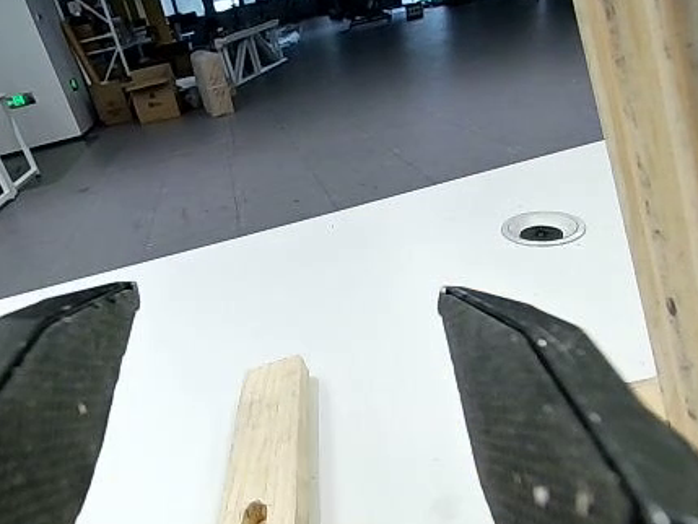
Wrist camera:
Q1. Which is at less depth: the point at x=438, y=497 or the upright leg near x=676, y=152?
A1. The upright leg near x=676, y=152.

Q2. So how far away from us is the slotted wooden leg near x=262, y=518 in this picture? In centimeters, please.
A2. Around 20.3 cm.

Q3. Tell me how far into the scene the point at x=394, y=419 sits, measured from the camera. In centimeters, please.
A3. Around 26.0 cm.

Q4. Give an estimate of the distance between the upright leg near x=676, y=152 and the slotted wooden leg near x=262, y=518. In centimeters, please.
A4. Around 19.3 cm.

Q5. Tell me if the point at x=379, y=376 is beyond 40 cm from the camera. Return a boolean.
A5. False

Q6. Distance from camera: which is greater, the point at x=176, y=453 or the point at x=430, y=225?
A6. The point at x=430, y=225.

